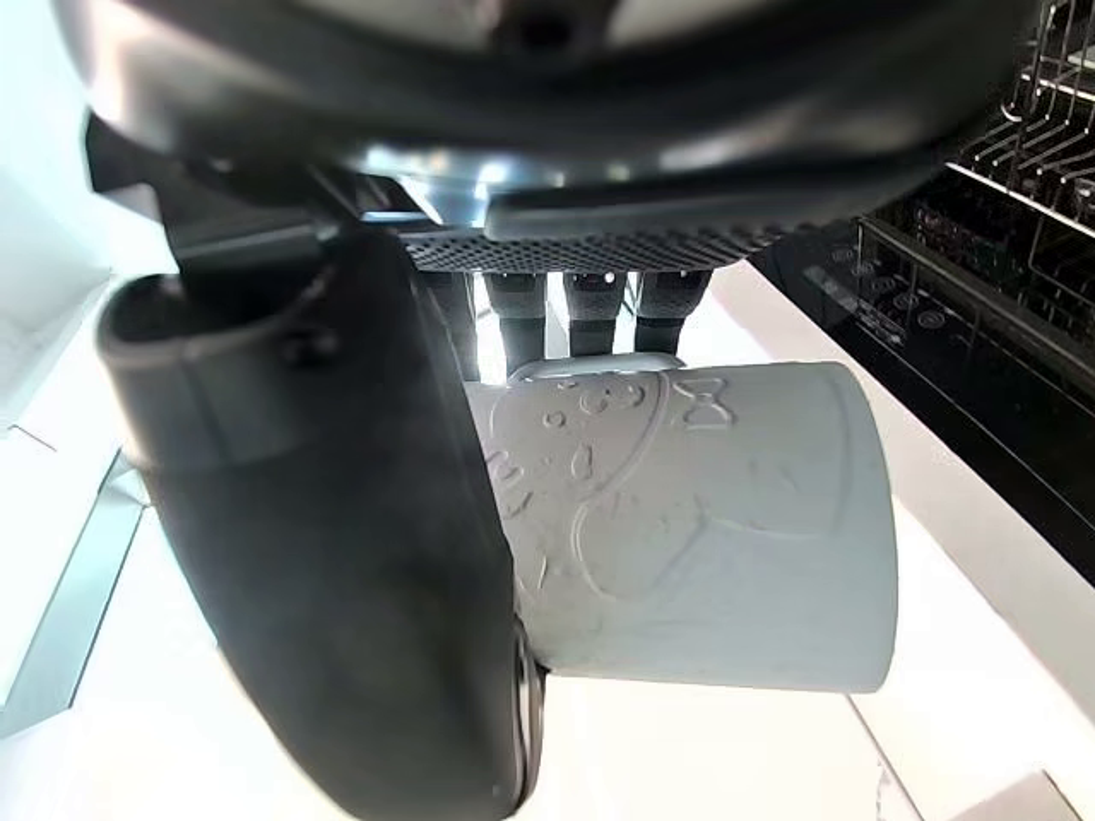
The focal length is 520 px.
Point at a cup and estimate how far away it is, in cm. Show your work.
Location: (686, 513)
Edge pixels: (682, 365), (682, 683)
Span in pixels = 683 − 365 = 318 px
True span ≈ 6.0 cm
Distance from the camera = focal length × true span ÷ span in pixels = 520 × 6.0 ÷ 318 = 9.8 cm
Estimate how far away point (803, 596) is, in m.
0.088
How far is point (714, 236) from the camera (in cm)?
7.4
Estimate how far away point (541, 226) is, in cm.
6.5
